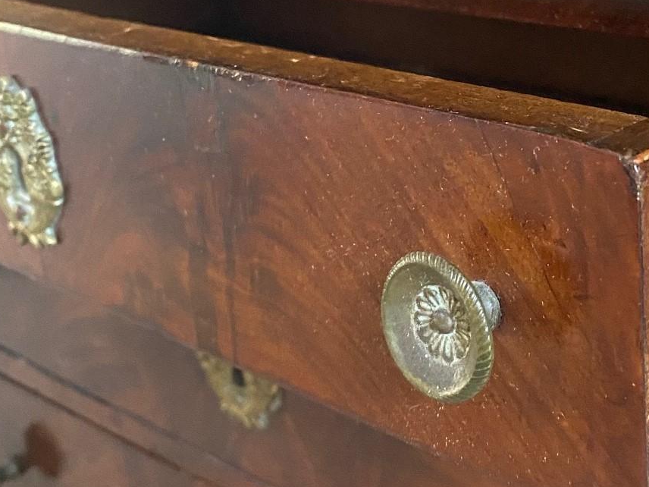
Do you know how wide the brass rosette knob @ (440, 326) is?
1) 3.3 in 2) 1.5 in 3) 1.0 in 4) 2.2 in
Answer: 2) 1.5 in
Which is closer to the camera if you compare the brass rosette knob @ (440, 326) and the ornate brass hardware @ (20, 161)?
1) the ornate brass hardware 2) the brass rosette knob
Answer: 2) the brass rosette knob
